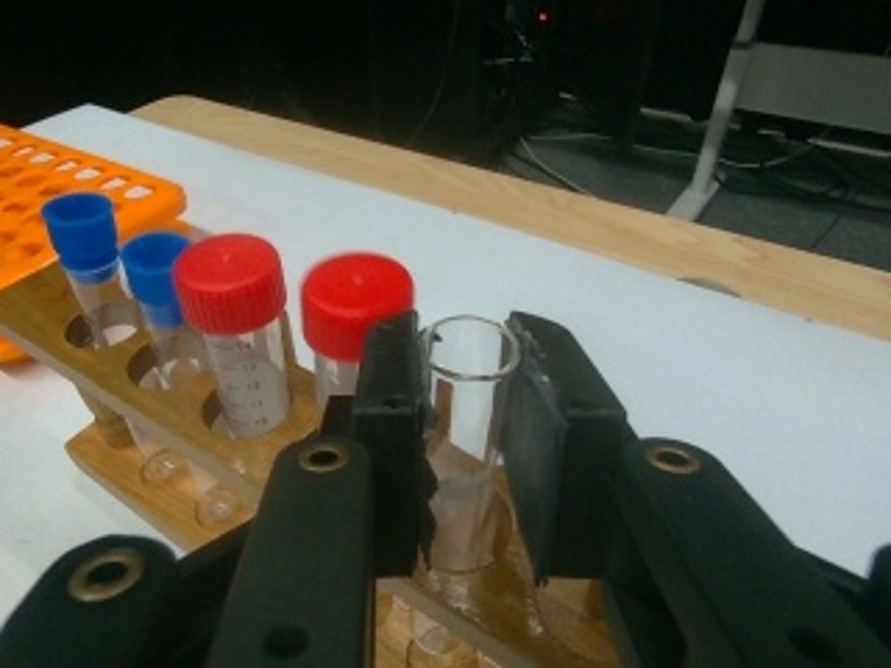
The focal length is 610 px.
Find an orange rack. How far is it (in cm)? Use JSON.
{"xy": [6, 168], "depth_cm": 35.3}
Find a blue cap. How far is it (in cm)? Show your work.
Location: (151, 254)
Edges: (155, 232), (155, 324)
Span in the image = 324 - 232 = 92 px
Real span ≈ 2.2 cm
Distance from the camera = focal length · real span / span in the image = 610 · 2.2 / 92 = 14.6 cm
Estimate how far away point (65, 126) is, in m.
0.521
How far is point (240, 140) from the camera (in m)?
0.529
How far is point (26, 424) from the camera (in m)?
0.263
